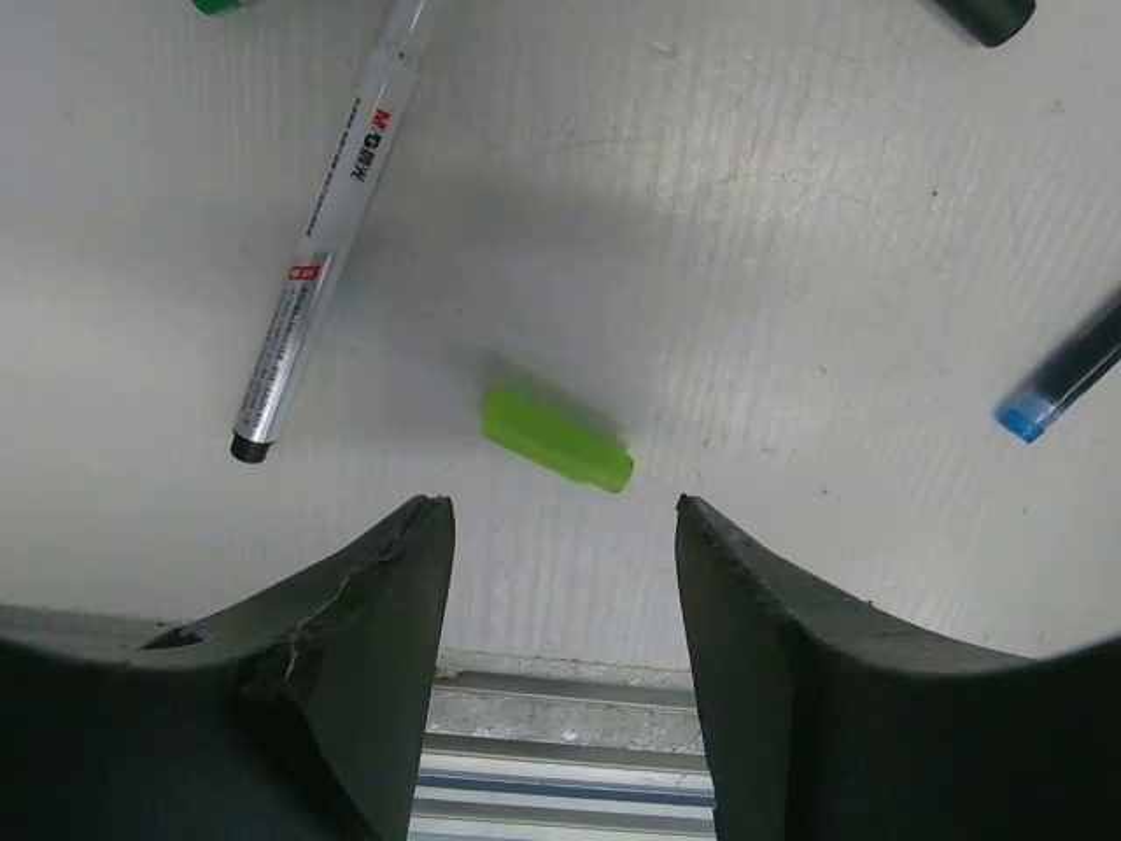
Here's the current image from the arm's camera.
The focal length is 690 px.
**Please report the distance between the lens and the black cap seen at <247, 451>. I need it in cm. No need to be exact. Don't use digits.**
seventeen centimetres

**Is the breadth of the light green pen cap seen at <519, 424> smaller than 3 centimetres?**
yes

**Farther one, the white pen seen at <391, 74> or the light green pen cap seen at <519, 424>?**
the light green pen cap

**Can you estimate how long the light green pen cap seen at <519, 424> is in cm? No need to be exact. Don't use digits.**
four centimetres

